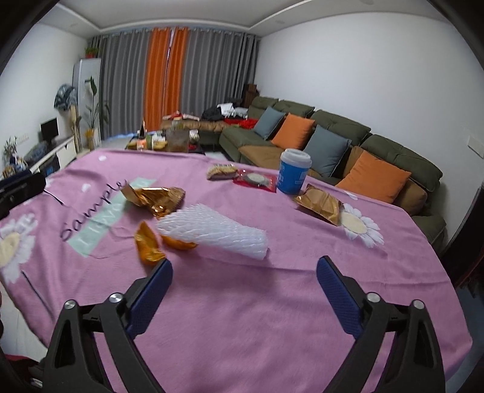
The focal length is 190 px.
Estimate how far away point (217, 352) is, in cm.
11.5
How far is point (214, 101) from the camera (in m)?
3.245
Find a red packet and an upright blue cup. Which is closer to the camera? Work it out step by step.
Red packet: at (257, 180), depth ~ 36.0 cm
Upright blue cup: at (292, 175), depth ~ 32.6 cm
Comparison: 32.6 < 36.0
Answer: upright blue cup
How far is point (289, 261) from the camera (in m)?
0.208
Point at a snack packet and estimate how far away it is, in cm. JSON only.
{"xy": [222, 171], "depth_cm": 34.9}
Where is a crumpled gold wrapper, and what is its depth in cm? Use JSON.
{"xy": [157, 198], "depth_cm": 24.9}
